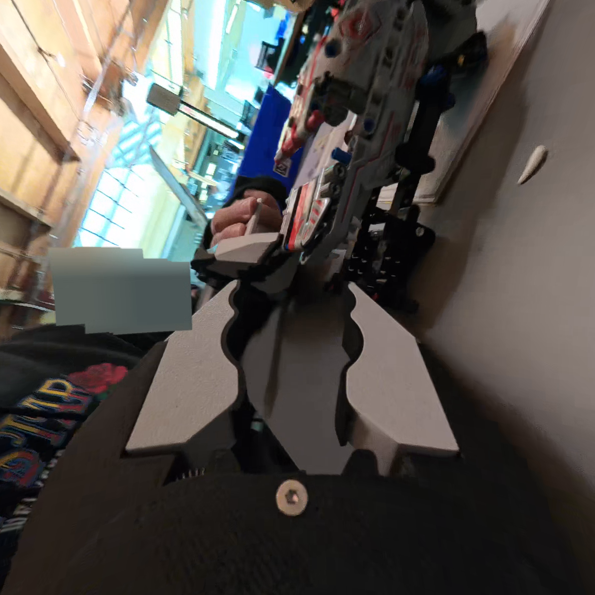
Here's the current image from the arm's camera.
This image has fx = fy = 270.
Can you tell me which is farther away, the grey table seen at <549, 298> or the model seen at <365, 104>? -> The model.
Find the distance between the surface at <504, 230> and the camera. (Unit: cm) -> Approx. 12.1 centimetres.
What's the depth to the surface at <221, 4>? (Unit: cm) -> Approx. 494.5 centimetres.
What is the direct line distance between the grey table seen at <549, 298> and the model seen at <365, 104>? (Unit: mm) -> Approx. 107 millimetres.
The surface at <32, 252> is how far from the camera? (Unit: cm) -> Approx. 426.3 centimetres.
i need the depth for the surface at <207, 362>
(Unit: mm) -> Approx. 82 millimetres.
